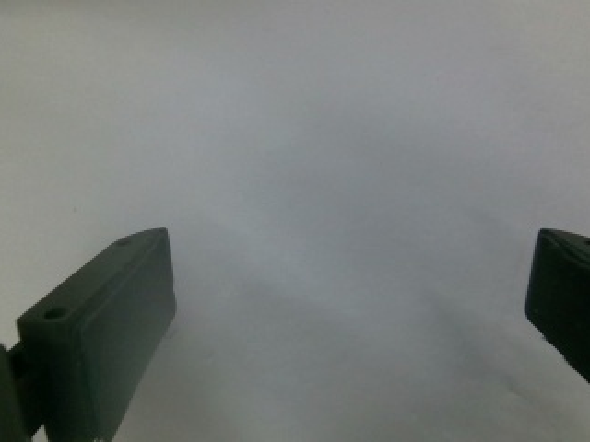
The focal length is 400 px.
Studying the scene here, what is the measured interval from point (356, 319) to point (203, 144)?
81 mm

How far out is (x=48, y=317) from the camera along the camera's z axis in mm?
63

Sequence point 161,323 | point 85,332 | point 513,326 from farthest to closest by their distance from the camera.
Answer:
point 513,326
point 161,323
point 85,332

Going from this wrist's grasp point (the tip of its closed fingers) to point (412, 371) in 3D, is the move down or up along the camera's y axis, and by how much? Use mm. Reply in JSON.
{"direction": "down", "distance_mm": 36}

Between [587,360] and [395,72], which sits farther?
[395,72]

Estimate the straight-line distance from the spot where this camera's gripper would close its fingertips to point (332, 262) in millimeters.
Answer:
17

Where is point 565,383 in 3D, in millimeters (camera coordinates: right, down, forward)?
(77, 47, 110)

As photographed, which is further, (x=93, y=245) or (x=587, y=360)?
(x=93, y=245)

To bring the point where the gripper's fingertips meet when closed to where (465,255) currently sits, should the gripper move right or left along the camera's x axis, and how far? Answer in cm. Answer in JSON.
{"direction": "right", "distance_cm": 4.2}

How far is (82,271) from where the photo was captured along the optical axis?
0.075 metres

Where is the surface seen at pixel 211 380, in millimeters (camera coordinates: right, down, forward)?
(-23, 44, 110)

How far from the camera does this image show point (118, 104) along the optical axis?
0.154m

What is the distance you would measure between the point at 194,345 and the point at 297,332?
29 millimetres

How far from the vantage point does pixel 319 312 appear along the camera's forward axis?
119mm

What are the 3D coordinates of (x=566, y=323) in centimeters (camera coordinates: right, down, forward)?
(5.4, 2.0, 7.7)

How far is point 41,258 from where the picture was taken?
12.5cm

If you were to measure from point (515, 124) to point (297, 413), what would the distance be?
13.4cm

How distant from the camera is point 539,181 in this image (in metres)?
0.143

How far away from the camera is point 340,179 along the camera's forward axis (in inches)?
5.56

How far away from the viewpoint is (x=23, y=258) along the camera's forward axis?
12.5cm

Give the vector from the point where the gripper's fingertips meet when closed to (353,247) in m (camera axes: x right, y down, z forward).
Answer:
(0.005, 0.002, 0.017)

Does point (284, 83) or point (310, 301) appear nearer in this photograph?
point (310, 301)

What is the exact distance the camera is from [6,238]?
128 mm

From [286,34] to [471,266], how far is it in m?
0.123

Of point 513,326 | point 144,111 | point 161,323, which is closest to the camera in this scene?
point 161,323

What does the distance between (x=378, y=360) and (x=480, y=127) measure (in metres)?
0.099
